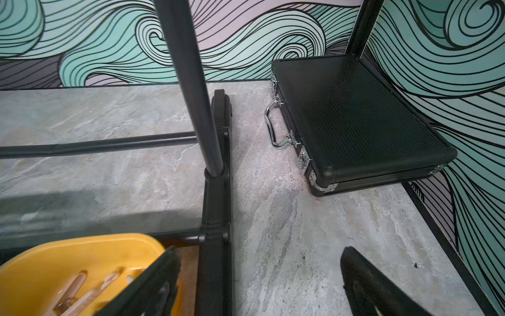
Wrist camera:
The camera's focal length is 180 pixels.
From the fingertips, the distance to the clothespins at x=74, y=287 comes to 23 cm.
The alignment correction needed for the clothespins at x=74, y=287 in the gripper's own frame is 20 cm to the left and 11 cm down.
